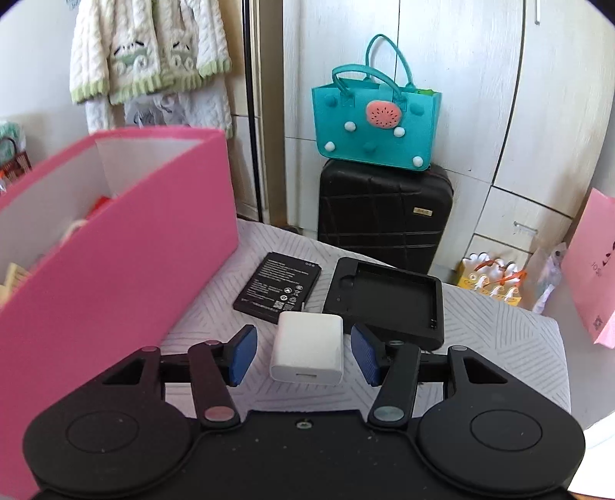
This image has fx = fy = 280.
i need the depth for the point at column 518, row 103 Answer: 0.530 meters
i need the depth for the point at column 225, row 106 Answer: 1.010 meters
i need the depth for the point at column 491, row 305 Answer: 0.208 meters
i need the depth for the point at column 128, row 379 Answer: 0.070 meters
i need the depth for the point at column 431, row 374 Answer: 0.085 meters
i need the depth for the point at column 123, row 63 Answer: 0.576 meters
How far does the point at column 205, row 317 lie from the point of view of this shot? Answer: 0.205 meters
